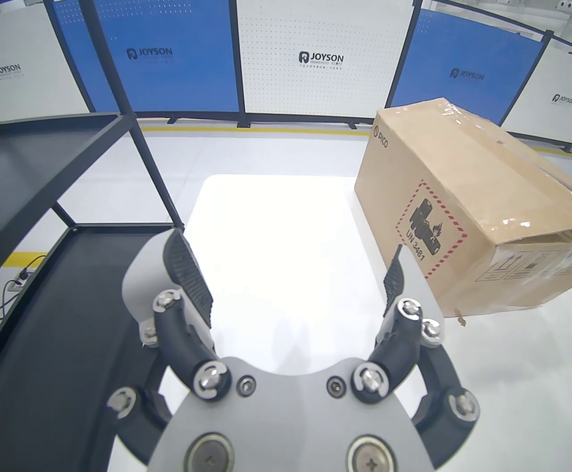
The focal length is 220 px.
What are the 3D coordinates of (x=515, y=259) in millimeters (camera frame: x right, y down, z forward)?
(209, 21, 185)

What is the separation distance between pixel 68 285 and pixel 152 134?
79.09 inches

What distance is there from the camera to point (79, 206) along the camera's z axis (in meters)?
1.305

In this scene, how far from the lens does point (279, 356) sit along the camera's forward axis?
25.4 cm

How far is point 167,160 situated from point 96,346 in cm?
166.6

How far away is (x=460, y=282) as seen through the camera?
0.209 meters

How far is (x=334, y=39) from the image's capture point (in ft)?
5.857

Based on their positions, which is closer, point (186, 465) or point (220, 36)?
point (186, 465)

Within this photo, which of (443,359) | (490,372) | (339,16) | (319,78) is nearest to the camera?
(443,359)

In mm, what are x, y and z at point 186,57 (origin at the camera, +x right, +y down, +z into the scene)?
(-926, -1567, 1779)

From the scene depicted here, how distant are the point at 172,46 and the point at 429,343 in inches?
100.51

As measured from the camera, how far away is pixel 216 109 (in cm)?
213.0

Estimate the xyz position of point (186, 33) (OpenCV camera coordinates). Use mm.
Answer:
(-872, -1674, 1646)

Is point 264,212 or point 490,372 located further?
point 264,212

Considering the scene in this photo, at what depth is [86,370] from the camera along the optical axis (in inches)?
16.30

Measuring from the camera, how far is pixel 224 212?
0.413m

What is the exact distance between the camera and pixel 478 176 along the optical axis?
0.720ft

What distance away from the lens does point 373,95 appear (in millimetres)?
2149

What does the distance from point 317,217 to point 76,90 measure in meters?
2.774

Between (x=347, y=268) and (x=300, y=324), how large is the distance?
11.9 centimetres

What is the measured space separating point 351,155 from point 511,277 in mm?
1944

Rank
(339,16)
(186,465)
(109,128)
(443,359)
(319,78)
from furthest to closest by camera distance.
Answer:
1. (319,78)
2. (339,16)
3. (109,128)
4. (443,359)
5. (186,465)
